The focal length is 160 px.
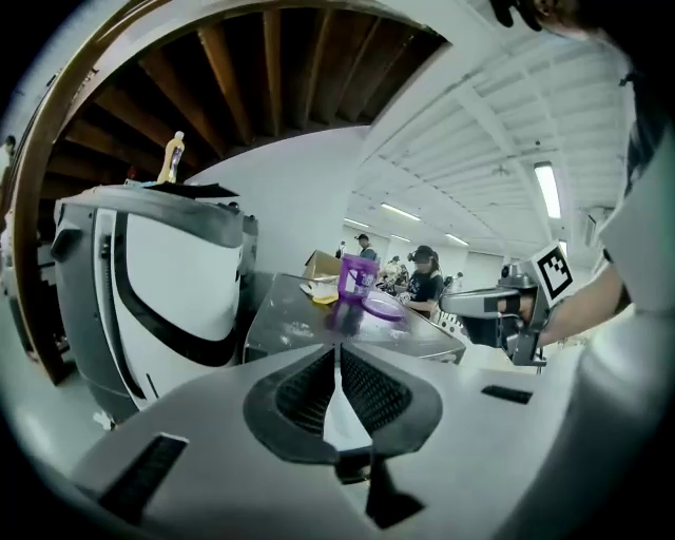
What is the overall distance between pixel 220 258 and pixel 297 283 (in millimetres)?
310

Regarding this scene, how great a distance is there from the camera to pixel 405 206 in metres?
3.847

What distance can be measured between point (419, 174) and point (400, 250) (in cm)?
376.2

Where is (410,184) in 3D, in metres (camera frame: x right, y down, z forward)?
(1.420, -1.615, 2.734)

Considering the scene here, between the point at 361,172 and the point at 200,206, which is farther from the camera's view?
the point at 361,172

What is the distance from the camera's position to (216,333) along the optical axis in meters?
0.383

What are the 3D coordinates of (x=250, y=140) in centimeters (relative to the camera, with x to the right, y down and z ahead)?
(-81.3, -118.4, 115.0)

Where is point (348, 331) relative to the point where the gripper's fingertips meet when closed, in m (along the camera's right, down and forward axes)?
(0.018, 0.098, 0.246)

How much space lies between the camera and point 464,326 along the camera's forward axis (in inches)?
7.59

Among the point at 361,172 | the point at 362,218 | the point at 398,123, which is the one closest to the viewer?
the point at 398,123

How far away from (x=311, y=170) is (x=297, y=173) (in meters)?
0.143

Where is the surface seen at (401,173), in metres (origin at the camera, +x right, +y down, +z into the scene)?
(1.131, -1.665, 2.485)

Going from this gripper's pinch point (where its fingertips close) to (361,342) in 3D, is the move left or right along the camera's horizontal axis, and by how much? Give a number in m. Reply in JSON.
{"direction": "right", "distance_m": 0.043}

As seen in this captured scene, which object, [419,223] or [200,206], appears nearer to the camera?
[200,206]

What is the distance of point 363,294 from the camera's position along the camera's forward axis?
0.621 metres

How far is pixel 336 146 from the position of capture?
1.462 m

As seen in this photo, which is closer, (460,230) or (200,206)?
(200,206)

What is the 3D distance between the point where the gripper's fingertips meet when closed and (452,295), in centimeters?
16.9

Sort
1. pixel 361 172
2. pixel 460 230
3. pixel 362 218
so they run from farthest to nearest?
pixel 362 218 > pixel 460 230 > pixel 361 172

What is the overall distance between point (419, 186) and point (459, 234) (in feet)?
9.868

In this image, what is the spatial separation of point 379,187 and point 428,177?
118.5 cm

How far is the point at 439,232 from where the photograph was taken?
4.773m

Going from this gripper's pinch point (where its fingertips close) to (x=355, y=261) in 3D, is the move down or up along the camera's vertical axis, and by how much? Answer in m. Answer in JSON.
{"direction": "up", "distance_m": 0.077}

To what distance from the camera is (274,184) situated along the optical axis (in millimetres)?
1374

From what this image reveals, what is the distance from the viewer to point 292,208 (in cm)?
147.5

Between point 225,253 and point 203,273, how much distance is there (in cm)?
8.4

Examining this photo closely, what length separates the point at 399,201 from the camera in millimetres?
3692
